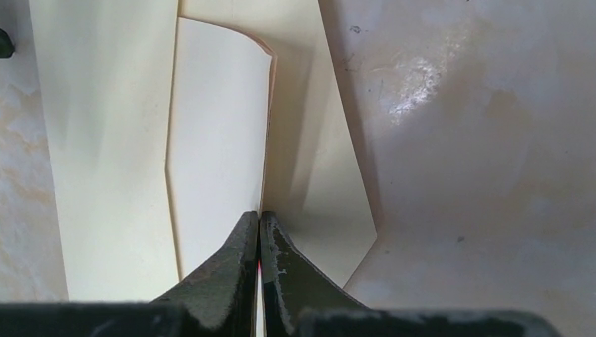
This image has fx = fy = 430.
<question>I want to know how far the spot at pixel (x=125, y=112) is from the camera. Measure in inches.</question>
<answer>7.0in.</answer>
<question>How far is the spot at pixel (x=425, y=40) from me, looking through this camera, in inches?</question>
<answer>4.5in.</answer>
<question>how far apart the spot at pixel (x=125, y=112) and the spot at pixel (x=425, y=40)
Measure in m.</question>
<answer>0.124m.</answer>
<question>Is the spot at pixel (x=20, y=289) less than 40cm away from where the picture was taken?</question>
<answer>Yes.</answer>
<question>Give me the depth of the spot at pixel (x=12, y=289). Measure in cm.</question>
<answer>29.0cm.</answer>
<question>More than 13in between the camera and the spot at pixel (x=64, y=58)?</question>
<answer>No.</answer>
